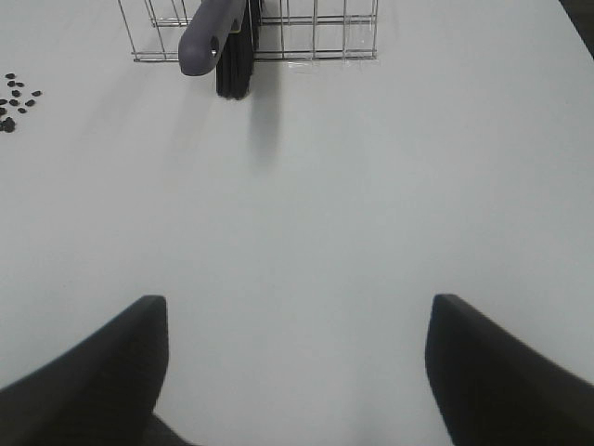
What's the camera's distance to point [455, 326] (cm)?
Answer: ~10.4 cm
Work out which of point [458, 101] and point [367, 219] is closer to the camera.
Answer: Point [367, 219]
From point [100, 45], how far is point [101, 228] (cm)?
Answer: ~29.3 cm
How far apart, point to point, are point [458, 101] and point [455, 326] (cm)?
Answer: ~45.5 cm
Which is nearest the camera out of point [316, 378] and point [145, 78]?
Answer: Point [316, 378]
